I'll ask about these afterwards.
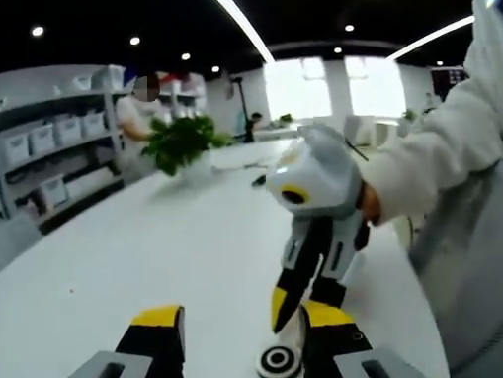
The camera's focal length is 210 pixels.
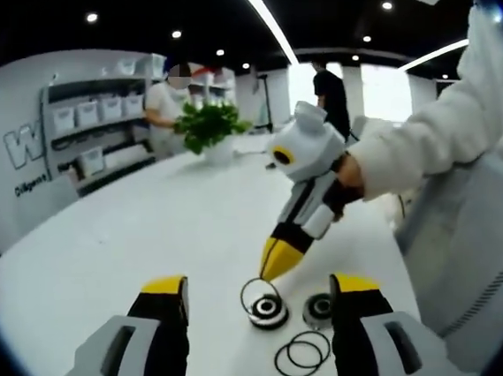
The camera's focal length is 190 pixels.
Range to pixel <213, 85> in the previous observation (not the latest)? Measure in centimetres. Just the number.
494.5
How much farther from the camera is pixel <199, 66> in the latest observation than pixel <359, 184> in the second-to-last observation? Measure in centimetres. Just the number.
340.2
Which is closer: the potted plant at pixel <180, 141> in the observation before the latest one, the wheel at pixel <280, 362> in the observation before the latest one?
wheel
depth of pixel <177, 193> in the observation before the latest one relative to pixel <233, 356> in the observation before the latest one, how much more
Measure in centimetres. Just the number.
60.1
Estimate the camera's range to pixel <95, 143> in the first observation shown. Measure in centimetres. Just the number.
212.6
